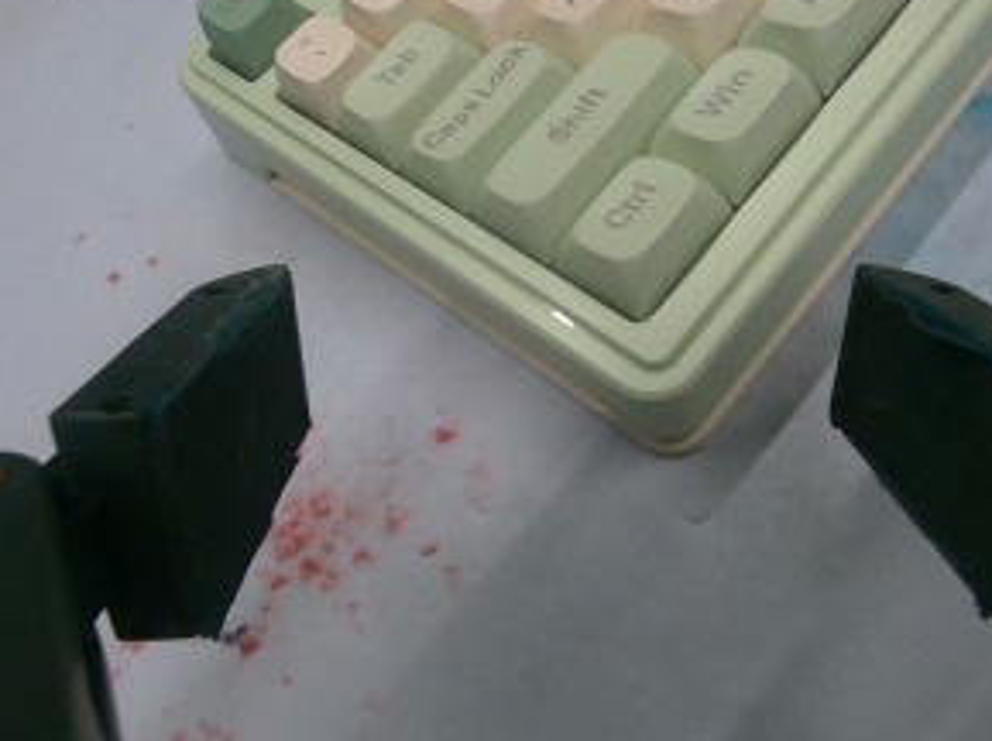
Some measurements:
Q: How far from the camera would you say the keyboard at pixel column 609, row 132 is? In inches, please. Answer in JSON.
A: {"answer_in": 4.6}
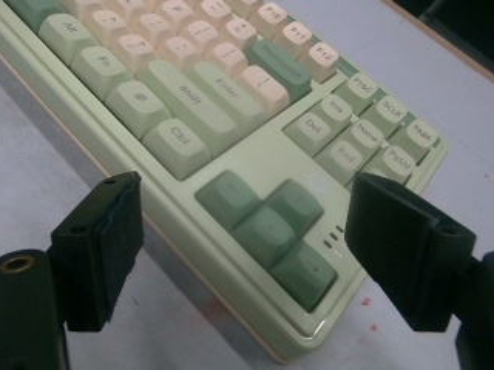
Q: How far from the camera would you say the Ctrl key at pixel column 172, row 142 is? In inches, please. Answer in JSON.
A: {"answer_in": 5.0}
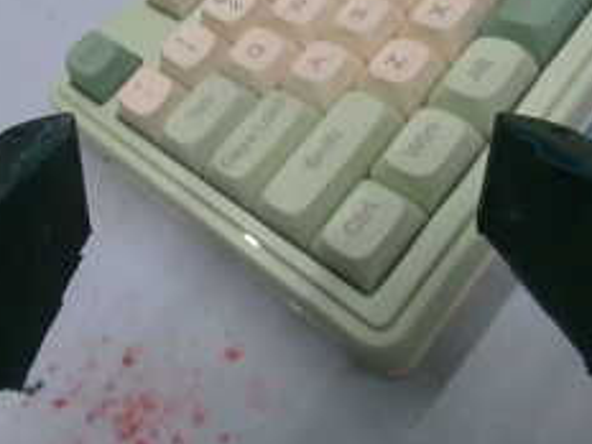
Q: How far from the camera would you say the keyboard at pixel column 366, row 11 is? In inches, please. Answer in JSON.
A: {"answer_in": 6.0}
